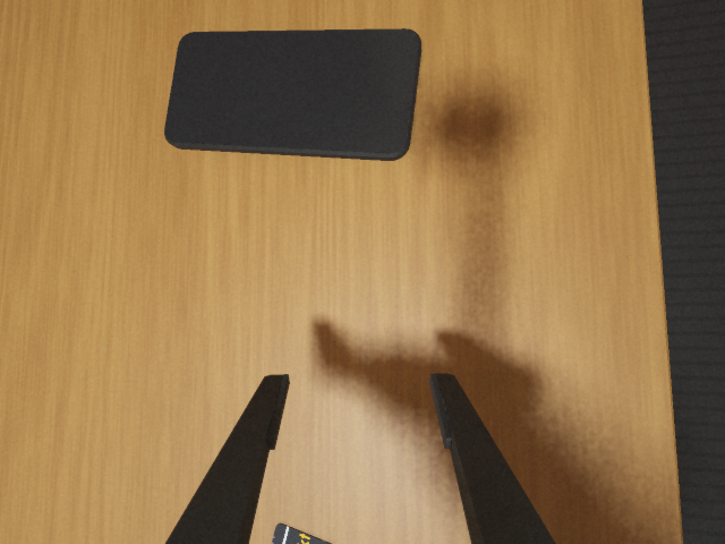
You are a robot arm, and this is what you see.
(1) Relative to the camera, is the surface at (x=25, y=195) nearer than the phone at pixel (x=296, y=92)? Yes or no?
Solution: No
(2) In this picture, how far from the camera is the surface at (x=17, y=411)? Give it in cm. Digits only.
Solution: 24.9
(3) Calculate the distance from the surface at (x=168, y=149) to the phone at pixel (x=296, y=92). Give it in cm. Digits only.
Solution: 9.7
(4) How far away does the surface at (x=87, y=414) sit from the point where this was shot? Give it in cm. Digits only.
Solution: 23.8
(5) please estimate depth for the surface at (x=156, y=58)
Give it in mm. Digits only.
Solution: 250
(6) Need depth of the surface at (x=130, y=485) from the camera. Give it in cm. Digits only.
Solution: 22.8
